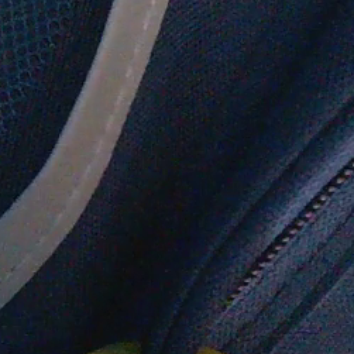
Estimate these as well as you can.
So is pixel <110, 164> further from the camera than 40 millimetres, would you say? Yes or no? -> yes
How far off is pixel <110, 164> from pixel <346, 271>, in millimeters? A rough figure will do. Say it as you would aloud. -> fifty-three millimetres
Which is closer to the camera if you compare pixel <346, 271> and pixel <10, 230>? -> pixel <10, 230>
